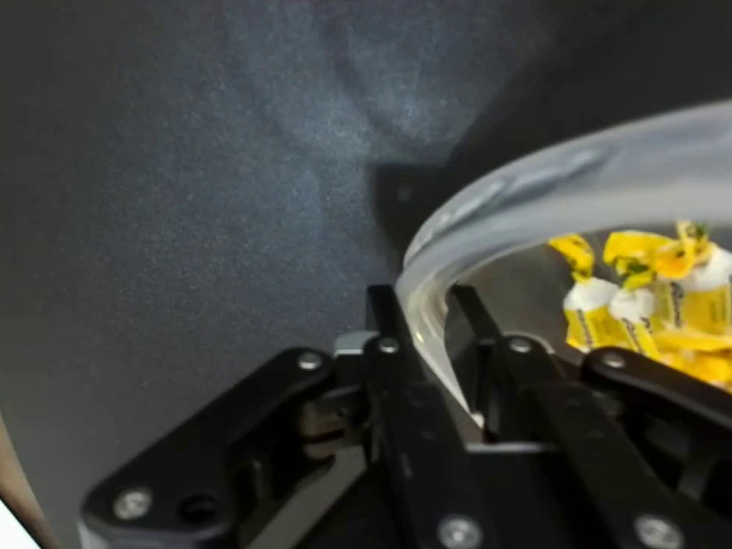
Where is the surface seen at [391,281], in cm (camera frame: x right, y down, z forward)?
(0.9, 0.3, 20.7)

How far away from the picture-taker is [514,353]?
0.424ft

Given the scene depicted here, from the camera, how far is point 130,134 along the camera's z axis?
20.2 cm

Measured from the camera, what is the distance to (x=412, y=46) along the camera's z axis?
178mm

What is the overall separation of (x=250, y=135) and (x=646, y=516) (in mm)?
164

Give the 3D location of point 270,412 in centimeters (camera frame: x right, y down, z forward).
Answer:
(-1.8, 2.6, 10.3)

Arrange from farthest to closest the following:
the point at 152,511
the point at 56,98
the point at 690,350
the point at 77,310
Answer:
the point at 77,310, the point at 56,98, the point at 690,350, the point at 152,511

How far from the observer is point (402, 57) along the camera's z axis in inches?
7.06

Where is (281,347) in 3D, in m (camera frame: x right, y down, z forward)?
(-0.034, 0.029, 0.224)

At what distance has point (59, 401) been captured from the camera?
0.255 metres

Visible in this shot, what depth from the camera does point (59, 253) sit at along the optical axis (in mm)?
225

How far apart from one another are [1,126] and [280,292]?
0.417 feet

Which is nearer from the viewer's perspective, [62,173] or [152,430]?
[62,173]

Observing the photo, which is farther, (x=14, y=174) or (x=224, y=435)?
(x=14, y=174)

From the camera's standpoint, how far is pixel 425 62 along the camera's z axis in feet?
0.587

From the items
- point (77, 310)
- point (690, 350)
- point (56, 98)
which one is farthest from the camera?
point (77, 310)

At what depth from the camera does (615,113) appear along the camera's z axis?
0.175 metres

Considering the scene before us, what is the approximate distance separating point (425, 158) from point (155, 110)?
0.098m

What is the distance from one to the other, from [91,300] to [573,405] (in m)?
0.201

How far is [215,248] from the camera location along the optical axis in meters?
0.213

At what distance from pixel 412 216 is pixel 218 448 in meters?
0.122

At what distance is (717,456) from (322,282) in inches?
5.31

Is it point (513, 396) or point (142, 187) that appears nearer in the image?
point (513, 396)
